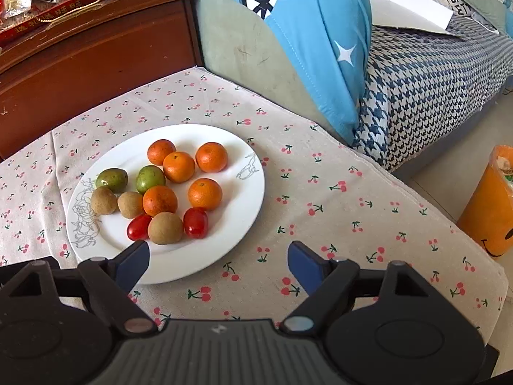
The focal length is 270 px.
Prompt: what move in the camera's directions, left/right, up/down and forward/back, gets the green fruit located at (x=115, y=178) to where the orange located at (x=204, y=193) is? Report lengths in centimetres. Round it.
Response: 9 centimeters right, 1 centimeter down, 3 centimeters back

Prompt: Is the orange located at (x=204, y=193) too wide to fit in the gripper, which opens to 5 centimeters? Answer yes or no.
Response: no

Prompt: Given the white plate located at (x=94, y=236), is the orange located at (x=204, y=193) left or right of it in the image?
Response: right

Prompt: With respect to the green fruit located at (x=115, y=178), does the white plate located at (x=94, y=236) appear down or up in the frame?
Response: down

